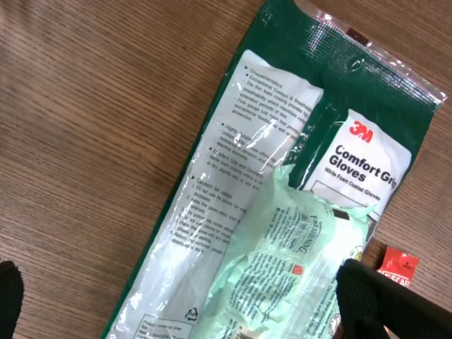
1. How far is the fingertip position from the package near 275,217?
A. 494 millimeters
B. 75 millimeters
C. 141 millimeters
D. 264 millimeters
B.
